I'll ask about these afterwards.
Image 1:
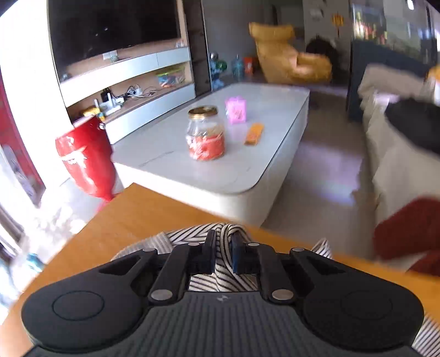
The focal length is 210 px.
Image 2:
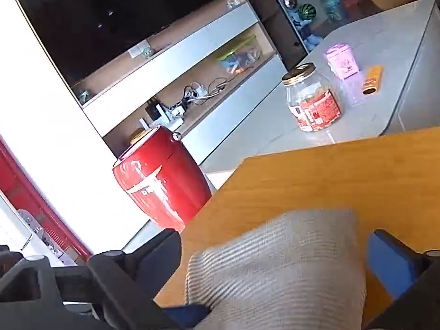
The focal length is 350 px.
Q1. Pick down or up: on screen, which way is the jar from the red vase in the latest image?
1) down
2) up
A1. 2) up

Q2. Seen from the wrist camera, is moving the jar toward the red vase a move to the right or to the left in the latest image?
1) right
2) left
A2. 2) left

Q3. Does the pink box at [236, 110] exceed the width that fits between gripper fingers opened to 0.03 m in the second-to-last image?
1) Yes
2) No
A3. 1) Yes

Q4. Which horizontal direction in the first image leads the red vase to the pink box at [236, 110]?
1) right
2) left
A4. 1) right

